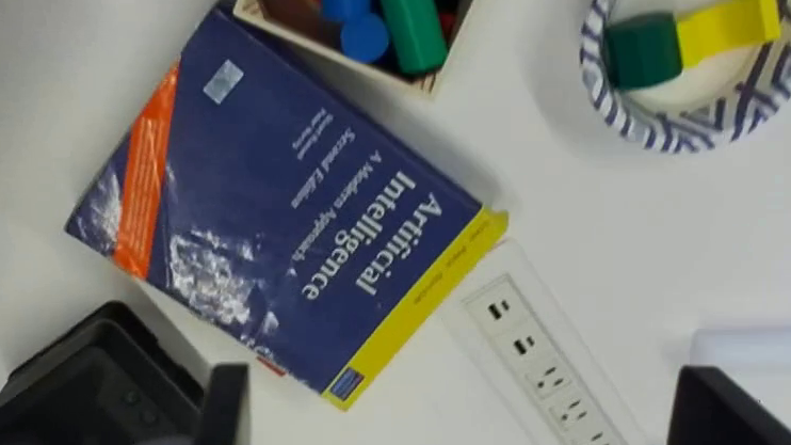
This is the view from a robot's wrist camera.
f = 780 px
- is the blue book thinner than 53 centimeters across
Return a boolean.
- true
